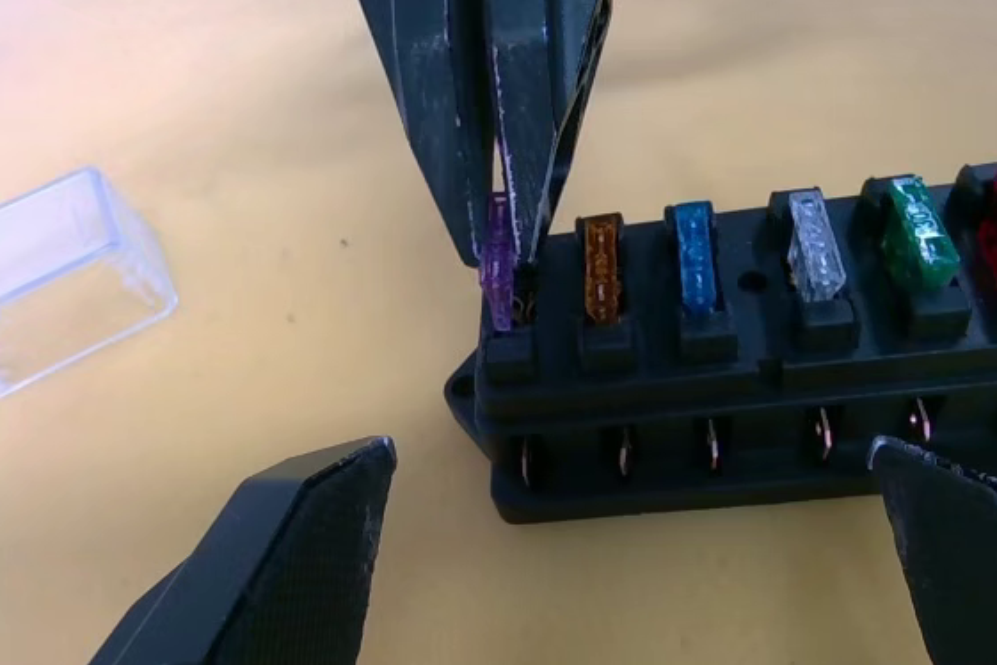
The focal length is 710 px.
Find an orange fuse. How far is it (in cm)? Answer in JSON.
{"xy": [599, 228], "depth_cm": 10.4}
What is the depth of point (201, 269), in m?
0.176
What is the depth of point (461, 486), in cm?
12.6
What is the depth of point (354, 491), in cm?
8.8
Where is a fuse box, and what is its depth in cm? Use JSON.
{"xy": [695, 360], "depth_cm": 10.3}
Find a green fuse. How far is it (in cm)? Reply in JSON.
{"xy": [919, 253], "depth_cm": 9.9}
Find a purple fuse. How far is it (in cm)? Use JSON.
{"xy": [498, 264], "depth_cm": 9.7}
